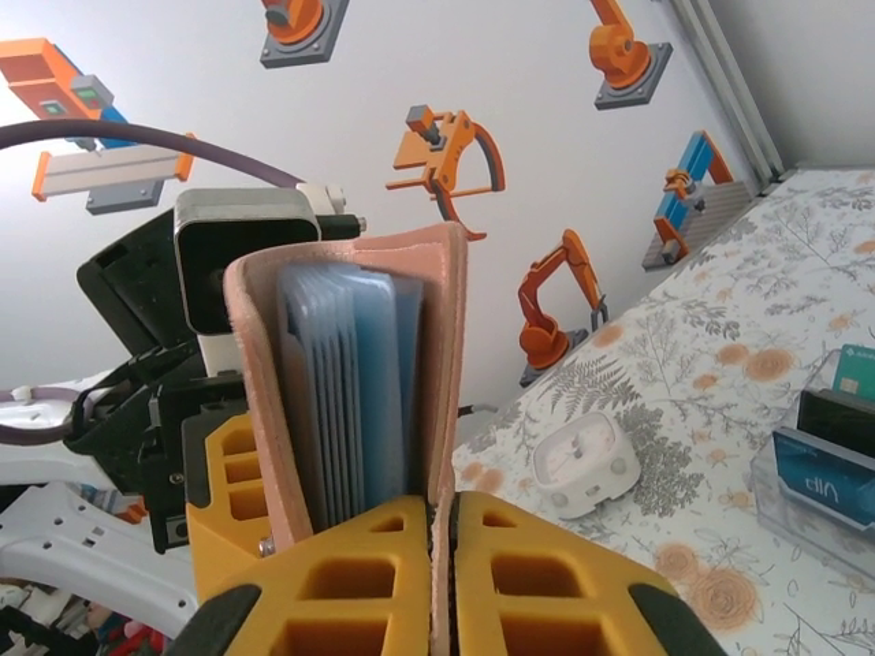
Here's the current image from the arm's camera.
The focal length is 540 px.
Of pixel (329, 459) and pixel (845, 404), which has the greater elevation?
pixel (329, 459)
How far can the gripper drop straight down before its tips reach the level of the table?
12.1 inches
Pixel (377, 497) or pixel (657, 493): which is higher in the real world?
pixel (377, 497)
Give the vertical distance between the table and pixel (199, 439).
13.0 inches
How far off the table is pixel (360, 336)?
13.5 inches
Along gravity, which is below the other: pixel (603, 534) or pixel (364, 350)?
pixel (603, 534)
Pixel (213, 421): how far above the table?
13.0 inches
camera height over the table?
14.3 inches
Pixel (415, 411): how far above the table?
12.8 inches
